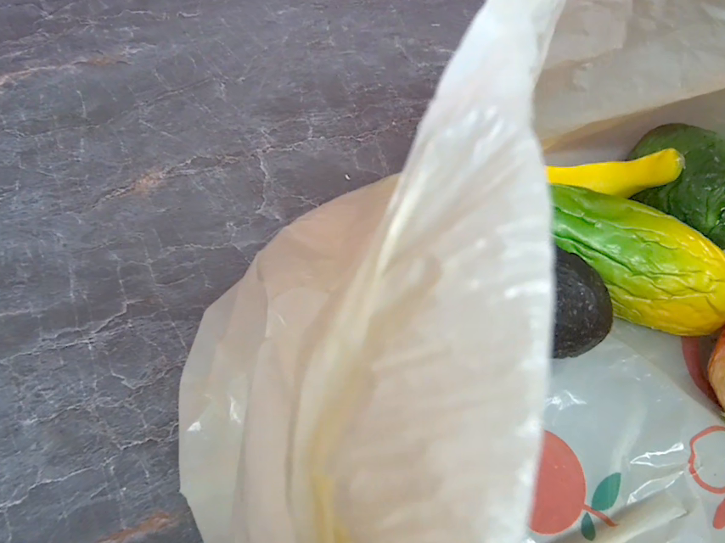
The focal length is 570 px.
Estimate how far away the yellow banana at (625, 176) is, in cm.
29.9
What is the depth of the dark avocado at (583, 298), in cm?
23.3
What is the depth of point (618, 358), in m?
0.281
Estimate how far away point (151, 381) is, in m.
0.252
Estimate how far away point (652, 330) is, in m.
0.290
